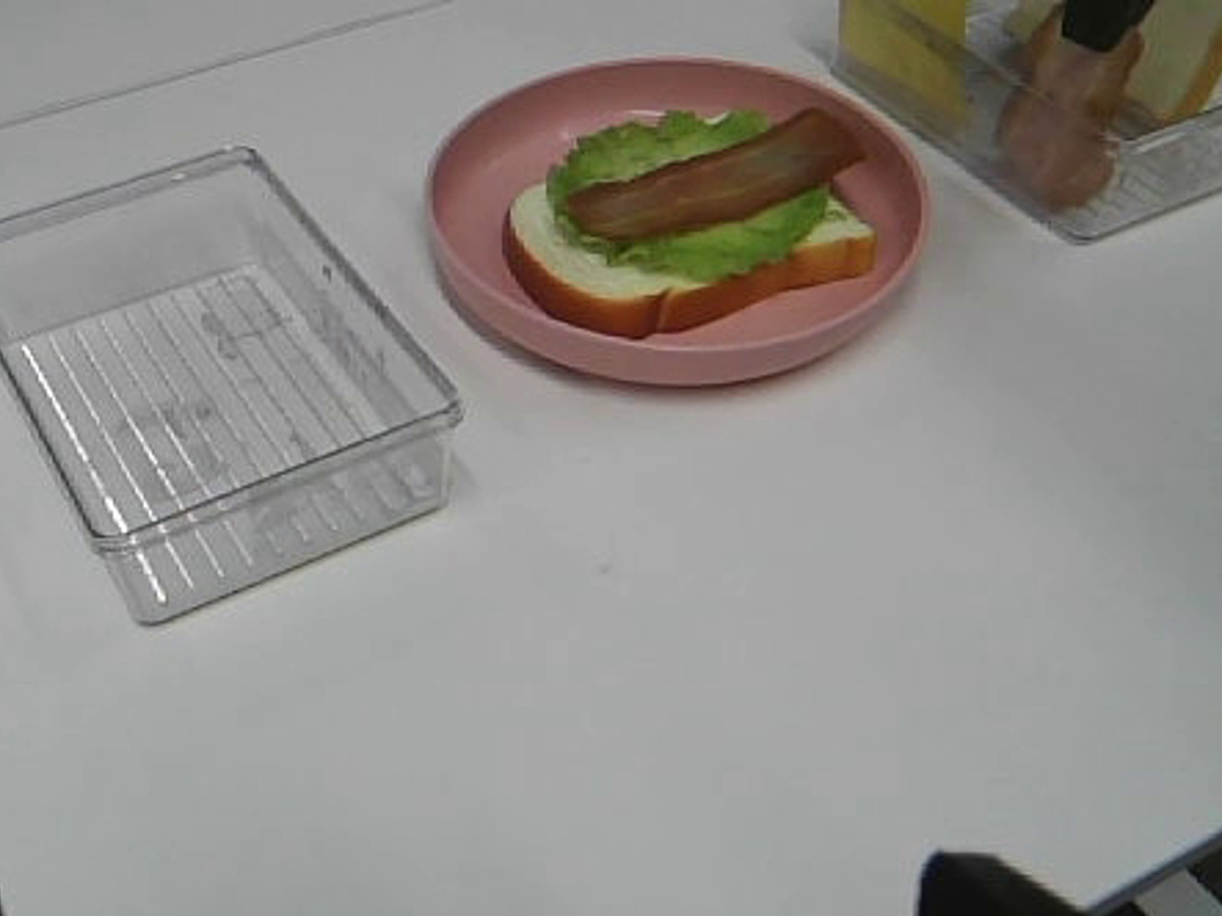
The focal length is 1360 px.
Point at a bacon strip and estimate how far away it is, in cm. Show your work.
Pixel: (762, 172)
Edge pixels: (586, 229), (855, 135)
Size in pixels = √((855 - 586)² + (229 - 135)²) = 285 px
Real size ≈ 12.4 cm
Depth = focal length · real size / size in pixels = 1360 · 12.4 / 285 = 59.2 cm
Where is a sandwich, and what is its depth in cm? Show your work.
Pixel: (682, 219)
Edge pixels: (509, 262), (825, 183)
Size in pixels = √((825 - 509)² + (262 - 183)²) = 326 px
Real size ≈ 13.5 cm
Depth = focal length · real size / size in pixels = 1360 · 13.5 / 326 = 56.3 cm
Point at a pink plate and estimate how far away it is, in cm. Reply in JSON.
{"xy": [503, 150], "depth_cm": 62.6}
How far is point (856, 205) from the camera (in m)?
0.587
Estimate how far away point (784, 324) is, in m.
0.552
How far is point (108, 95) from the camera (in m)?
0.692
